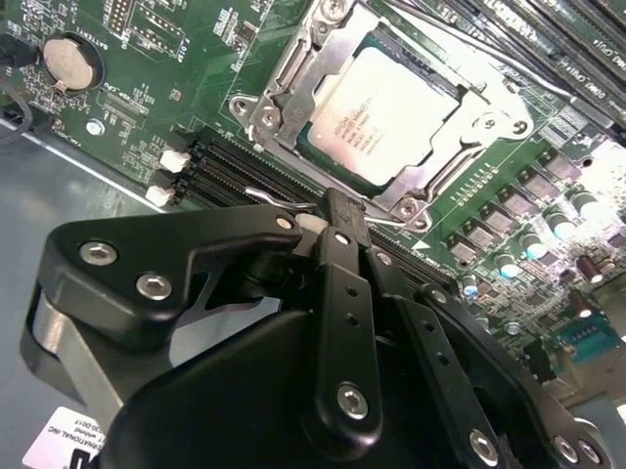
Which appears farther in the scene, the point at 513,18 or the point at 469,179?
the point at 469,179

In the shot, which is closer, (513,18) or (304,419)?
(304,419)

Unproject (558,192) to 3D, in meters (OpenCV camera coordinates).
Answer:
(0.103, -0.016, 0.160)

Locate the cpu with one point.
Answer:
(386,116)

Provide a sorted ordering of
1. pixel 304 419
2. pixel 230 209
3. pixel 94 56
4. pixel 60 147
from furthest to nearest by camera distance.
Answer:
1. pixel 60 147
2. pixel 94 56
3. pixel 230 209
4. pixel 304 419

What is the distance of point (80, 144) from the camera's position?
0.598 feet

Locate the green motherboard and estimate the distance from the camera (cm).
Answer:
(148, 59), 15.5 cm

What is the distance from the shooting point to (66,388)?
0.259 ft

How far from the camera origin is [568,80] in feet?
0.447

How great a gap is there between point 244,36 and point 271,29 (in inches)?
0.43

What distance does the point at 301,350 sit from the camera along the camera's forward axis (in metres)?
0.080

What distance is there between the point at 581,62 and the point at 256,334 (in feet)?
0.465

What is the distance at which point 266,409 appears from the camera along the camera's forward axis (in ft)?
0.212

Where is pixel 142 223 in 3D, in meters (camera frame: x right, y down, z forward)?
(-0.038, -0.002, 0.086)

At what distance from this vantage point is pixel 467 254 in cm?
17.9

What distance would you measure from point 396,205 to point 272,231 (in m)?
0.079

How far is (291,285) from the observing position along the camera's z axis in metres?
0.116

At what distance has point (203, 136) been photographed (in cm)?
16.2

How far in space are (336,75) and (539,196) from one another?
95 millimetres
